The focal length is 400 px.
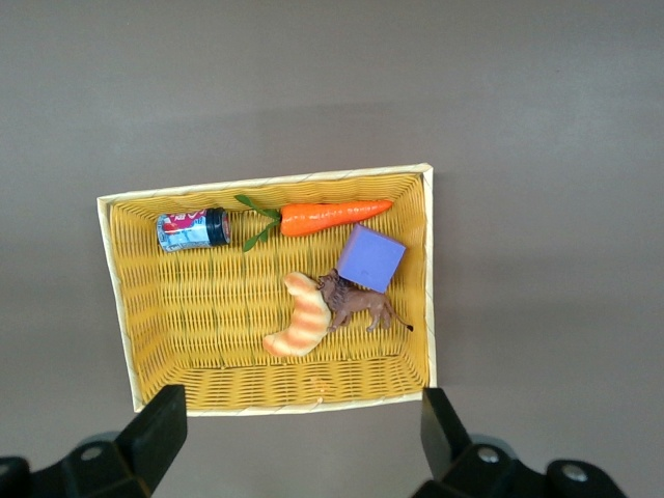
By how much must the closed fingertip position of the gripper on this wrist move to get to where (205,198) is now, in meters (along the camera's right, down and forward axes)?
(-0.141, -0.121, 0.310)

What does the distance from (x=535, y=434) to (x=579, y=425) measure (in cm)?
6.4

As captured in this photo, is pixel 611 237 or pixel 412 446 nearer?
pixel 611 237

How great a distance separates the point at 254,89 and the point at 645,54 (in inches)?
19.27

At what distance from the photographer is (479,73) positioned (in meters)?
0.50

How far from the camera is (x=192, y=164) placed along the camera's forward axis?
1.707 feet

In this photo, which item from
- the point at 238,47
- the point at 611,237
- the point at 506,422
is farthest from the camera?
the point at 506,422

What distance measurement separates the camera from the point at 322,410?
1.653 ft

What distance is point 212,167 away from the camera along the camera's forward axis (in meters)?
0.52

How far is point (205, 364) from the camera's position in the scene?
56.3cm

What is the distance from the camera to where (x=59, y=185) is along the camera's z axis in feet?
1.73

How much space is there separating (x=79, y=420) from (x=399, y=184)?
1.857 ft

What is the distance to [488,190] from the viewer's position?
0.52 metres

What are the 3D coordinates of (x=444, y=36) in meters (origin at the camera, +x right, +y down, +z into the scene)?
(0.136, -0.265, 0.494)

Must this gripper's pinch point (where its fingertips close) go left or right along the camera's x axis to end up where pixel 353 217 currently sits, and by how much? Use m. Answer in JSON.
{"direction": "right", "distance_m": 0.034}

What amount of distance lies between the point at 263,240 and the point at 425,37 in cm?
32.6

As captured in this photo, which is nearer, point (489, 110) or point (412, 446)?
point (489, 110)

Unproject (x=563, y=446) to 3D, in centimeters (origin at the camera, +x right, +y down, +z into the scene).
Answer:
(33.5, 28.7, 58.1)

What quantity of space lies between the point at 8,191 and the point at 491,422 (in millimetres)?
737

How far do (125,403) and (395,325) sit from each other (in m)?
0.41

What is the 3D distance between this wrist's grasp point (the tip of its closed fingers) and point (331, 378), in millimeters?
392

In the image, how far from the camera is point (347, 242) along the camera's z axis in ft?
1.70

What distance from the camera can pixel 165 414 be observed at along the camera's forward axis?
130 millimetres

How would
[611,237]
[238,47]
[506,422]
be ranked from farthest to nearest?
1. [506,422]
2. [611,237]
3. [238,47]

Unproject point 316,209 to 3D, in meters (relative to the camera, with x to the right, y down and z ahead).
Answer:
(-0.022, -0.051, 0.499)

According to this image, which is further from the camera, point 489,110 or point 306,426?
point 306,426

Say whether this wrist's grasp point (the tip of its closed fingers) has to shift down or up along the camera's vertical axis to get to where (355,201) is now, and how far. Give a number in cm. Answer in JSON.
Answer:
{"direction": "up", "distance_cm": 12.1}
